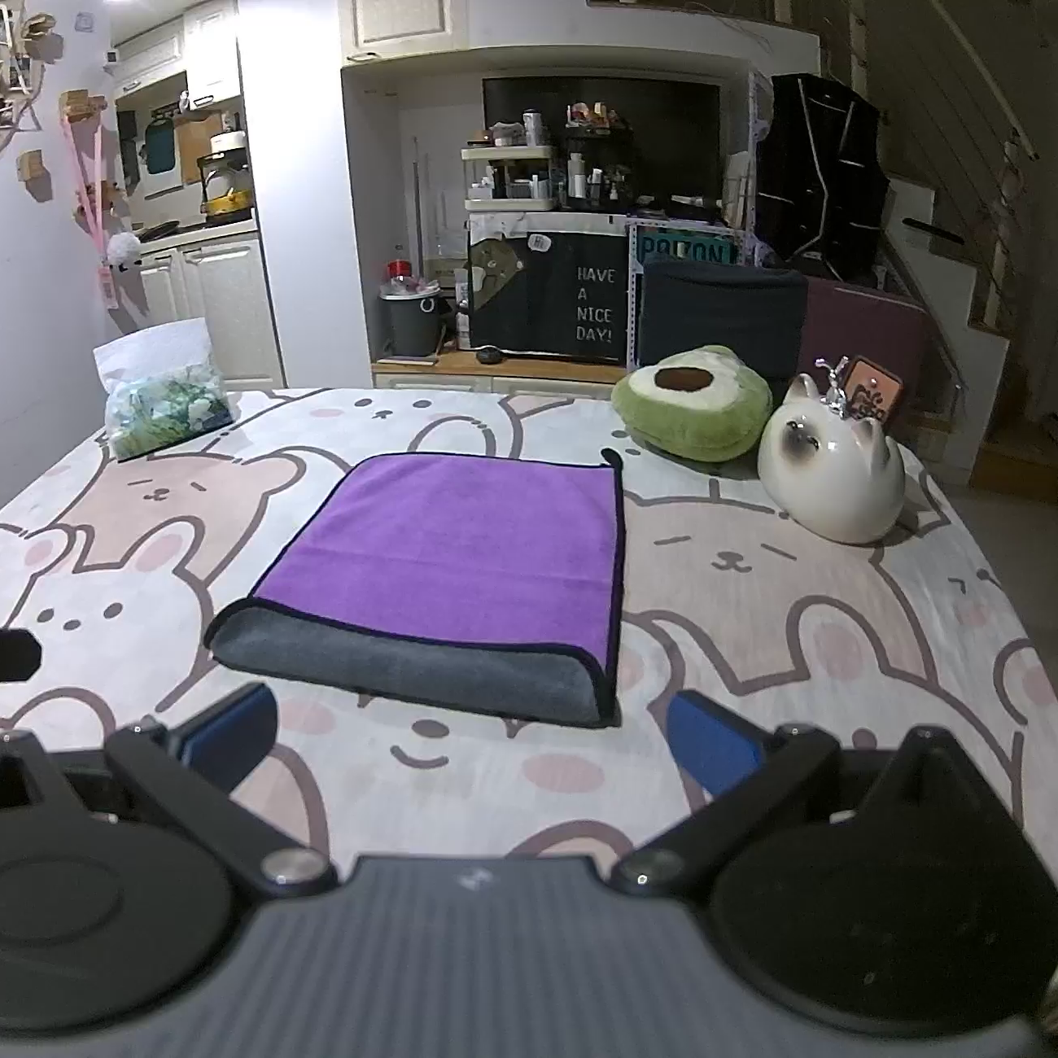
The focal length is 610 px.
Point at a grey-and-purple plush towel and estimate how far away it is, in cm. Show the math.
Pixel: (458, 582)
Edge pixels: (263, 576), (621, 589)
Apparent span = √((621 − 263)² + (589 − 576)²) = 358 px
Actual span ≈ 29.7 cm
Distance = focal length × actual span / apparent span = 610 × 29.7 / 358 = 50.6 cm
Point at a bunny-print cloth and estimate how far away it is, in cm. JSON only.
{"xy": [115, 560], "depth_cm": 53.8}
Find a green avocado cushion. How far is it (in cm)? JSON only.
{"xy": [698, 405], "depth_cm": 57.1}
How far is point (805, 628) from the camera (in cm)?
42.0
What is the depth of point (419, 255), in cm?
245.4
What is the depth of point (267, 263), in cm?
218.1
